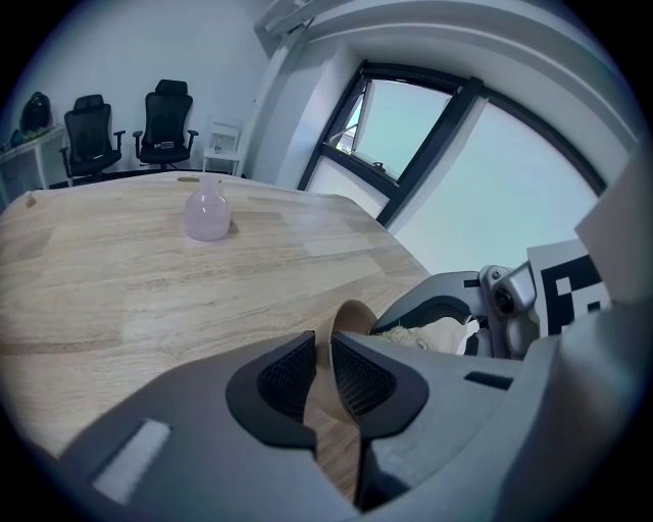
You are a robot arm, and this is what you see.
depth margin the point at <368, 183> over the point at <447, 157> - 34.4 cm
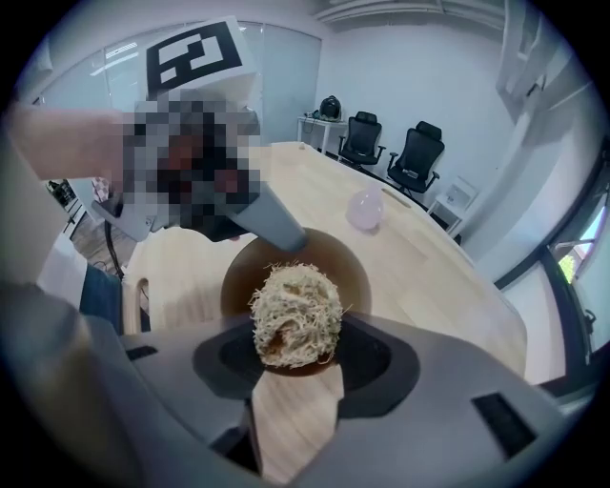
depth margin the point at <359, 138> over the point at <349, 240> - 152.3 cm
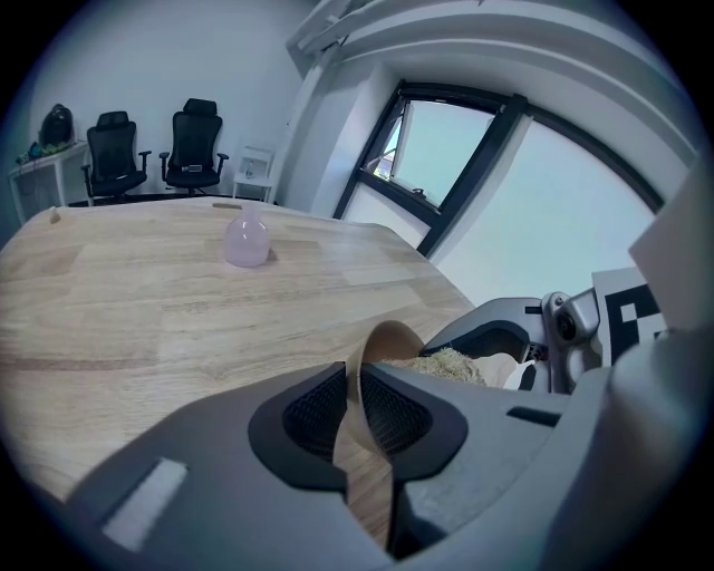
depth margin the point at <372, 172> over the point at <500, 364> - 100.2 cm
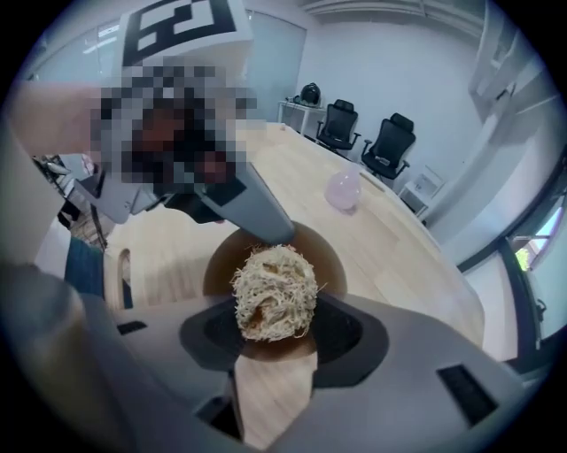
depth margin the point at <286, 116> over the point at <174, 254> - 207.9 cm
